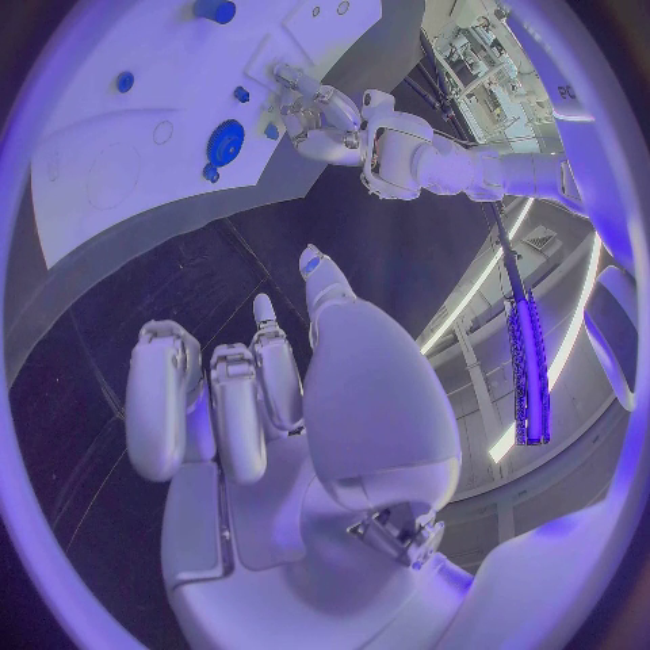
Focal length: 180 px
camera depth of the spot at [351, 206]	38.0 in
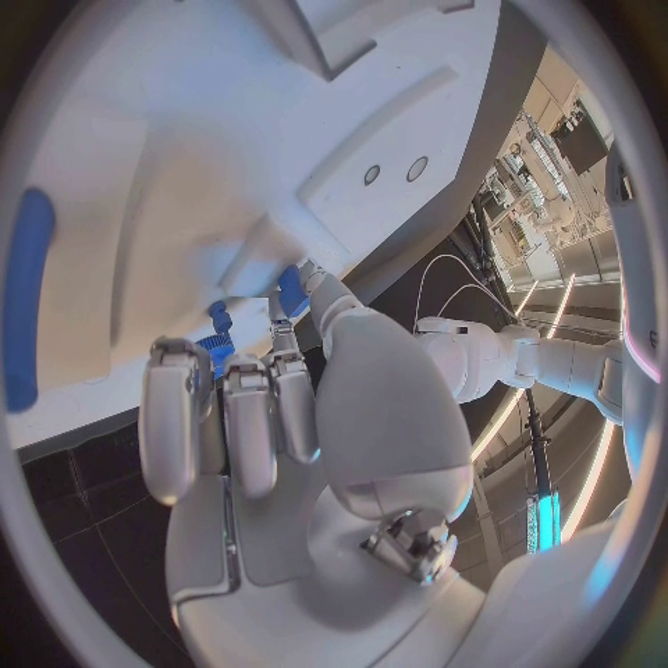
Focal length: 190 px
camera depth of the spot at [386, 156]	3.7 in
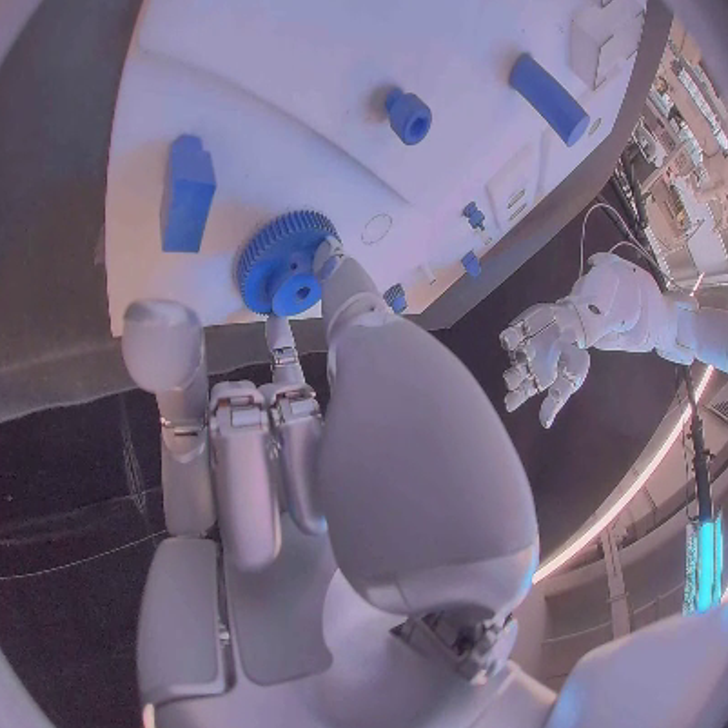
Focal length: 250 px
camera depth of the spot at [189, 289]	4.0 in
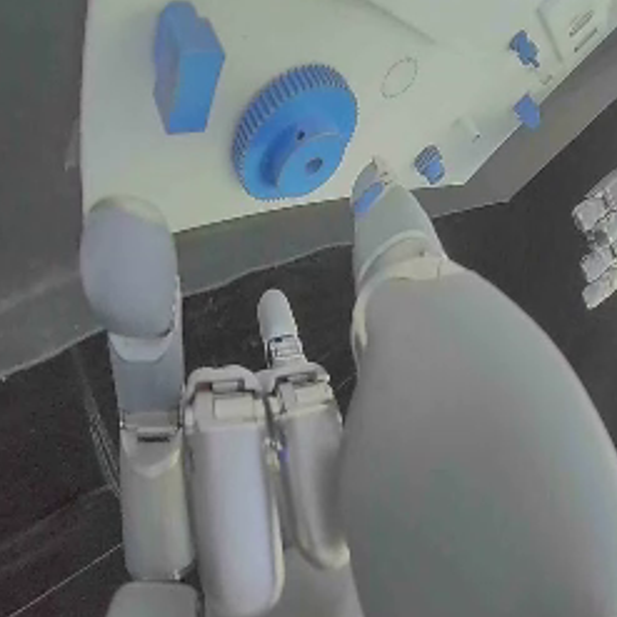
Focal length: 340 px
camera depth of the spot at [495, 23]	5.9 in
